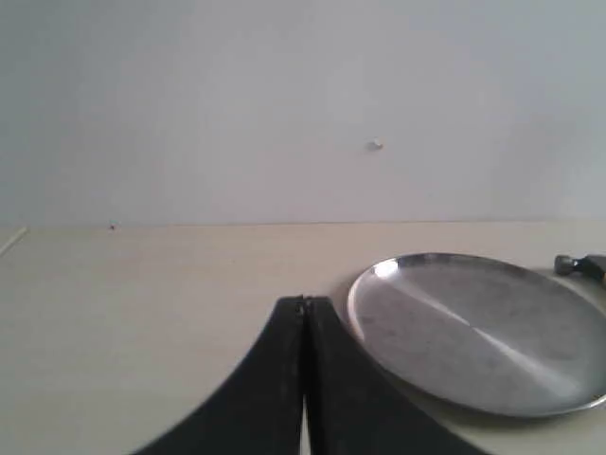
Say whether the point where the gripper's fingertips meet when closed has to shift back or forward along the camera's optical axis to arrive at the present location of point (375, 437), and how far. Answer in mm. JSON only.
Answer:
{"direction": "back", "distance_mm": 58}

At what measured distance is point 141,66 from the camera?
1.984 feet

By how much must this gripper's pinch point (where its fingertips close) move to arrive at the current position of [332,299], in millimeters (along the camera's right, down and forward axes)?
(34, 73, 407)

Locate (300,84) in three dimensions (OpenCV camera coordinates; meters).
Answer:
(-0.001, -0.162, 0.623)

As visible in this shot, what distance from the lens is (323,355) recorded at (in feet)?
0.285

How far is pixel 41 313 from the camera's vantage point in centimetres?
50.4

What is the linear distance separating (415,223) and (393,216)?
0.116 ft

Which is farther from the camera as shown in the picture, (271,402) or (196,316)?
(196,316)

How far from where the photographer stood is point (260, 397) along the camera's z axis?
0.073 meters

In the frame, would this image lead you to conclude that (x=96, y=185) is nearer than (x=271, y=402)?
No

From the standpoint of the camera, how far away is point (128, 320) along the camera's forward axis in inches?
19.36

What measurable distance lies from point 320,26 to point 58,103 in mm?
360

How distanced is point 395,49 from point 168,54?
292 millimetres

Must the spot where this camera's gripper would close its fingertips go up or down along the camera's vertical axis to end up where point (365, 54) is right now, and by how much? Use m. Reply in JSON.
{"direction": "up", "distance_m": 0.230}

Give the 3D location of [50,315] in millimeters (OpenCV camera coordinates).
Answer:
(-266, 116, 501)

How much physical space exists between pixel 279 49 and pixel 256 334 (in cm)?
35.5

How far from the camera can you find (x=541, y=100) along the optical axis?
647 mm

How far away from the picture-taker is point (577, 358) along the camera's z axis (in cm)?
43.0

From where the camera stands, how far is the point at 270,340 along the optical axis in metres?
0.092

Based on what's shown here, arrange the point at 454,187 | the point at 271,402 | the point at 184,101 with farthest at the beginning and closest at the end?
the point at 454,187
the point at 184,101
the point at 271,402

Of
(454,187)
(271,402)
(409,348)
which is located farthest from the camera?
(454,187)

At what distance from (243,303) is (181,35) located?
0.341 m

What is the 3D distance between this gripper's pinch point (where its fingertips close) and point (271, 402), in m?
0.048

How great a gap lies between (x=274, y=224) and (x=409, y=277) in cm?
24.0

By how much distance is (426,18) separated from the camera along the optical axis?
0.592m

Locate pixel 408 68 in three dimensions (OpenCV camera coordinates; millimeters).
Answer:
(142, -182, 620)

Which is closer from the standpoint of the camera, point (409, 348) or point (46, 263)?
point (409, 348)
